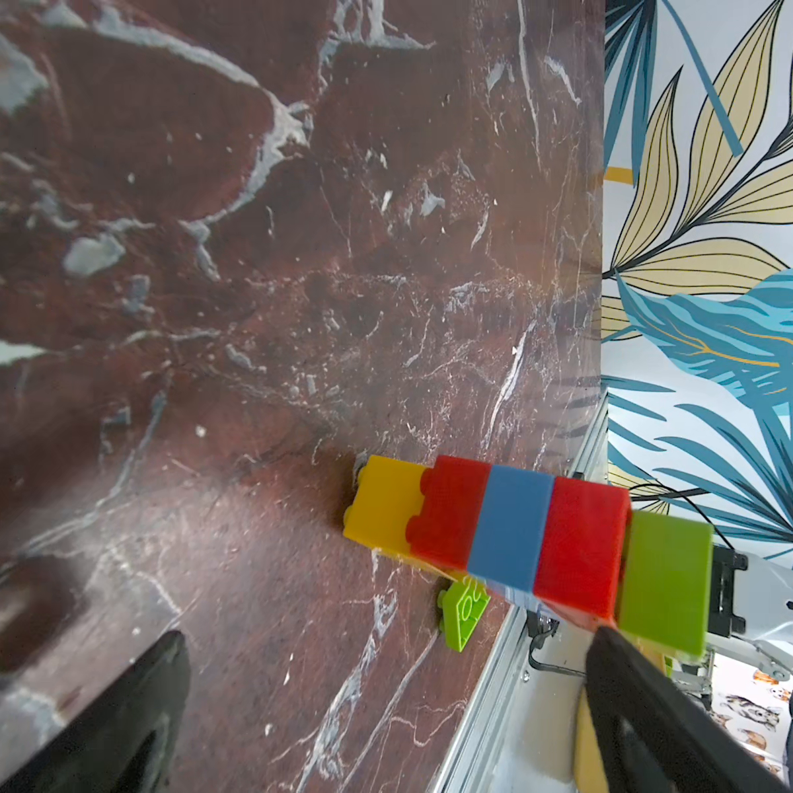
### Left or right: where is the lime-green brick at column 664, row 593 relative to the jaws? Answer in a sentence.
It's right for the lime-green brick at column 664, row 593.

### find the forward offset of the lime-green brick at column 664, row 593 from the fingertips along the tool axis
Tell me briefly.
2.0 cm along the approach axis.

